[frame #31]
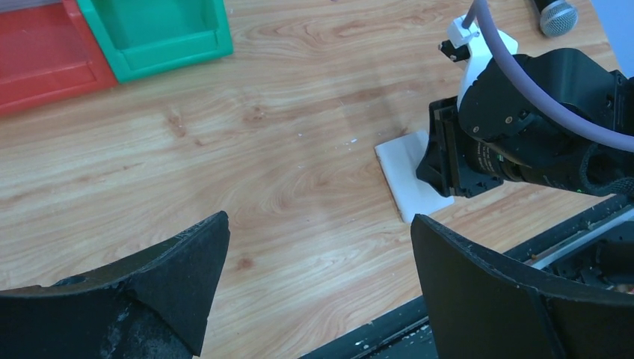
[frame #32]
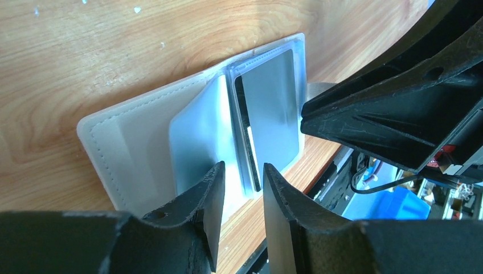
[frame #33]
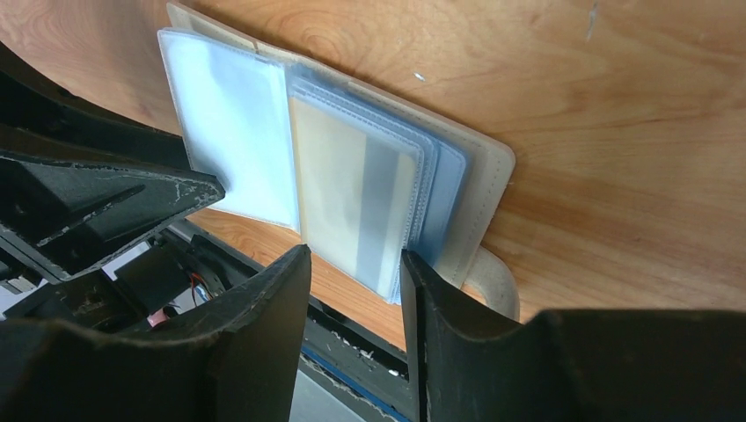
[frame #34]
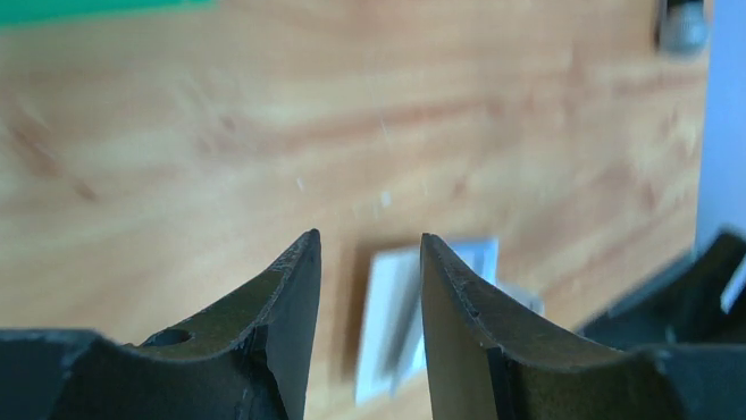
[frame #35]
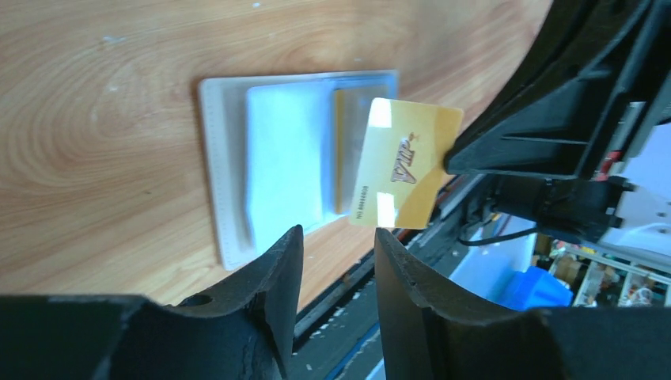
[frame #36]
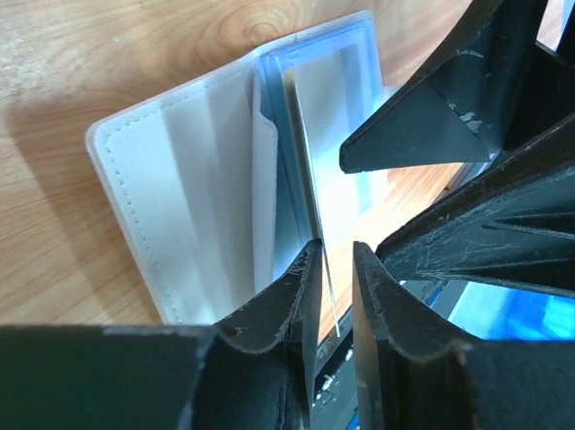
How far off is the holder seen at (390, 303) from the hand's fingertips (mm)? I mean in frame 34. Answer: About 193 mm from the holder seen at (390, 303).
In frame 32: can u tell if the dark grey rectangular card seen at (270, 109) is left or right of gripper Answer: Looks like right.
